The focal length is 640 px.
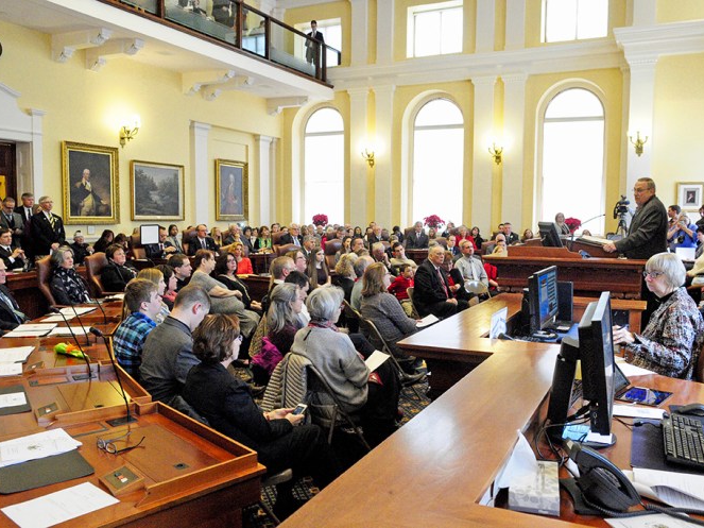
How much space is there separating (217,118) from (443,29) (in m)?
5.72

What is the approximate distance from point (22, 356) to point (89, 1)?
708 centimetres

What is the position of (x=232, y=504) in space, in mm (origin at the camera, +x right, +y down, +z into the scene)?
(-394, 789, 2128)

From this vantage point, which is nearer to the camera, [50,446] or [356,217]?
[50,446]

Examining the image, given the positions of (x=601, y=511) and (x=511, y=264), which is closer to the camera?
(x=601, y=511)

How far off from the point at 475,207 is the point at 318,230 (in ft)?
12.0

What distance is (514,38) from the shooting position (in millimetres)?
13986

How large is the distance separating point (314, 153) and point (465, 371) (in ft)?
46.3

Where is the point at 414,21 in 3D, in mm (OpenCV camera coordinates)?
(1509, -5822, 15452)

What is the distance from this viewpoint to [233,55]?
481 inches

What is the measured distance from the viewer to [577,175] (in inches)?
560

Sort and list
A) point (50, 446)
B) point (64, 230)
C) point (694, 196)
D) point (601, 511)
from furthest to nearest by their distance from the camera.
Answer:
point (694, 196) > point (64, 230) > point (50, 446) > point (601, 511)

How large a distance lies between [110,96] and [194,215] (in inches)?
119

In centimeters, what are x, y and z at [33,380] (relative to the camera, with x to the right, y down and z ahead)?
(-164, 60, 336)

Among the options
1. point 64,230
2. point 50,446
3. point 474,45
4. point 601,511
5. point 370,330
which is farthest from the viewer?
point 474,45

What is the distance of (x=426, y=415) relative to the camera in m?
2.09

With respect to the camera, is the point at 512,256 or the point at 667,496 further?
the point at 512,256

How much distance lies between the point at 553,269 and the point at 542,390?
221 centimetres

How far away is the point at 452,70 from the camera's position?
1470cm

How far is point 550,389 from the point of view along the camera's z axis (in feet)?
7.55

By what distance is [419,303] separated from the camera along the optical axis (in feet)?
22.2

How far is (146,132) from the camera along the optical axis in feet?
41.1

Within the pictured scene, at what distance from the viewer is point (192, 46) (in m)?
11.2
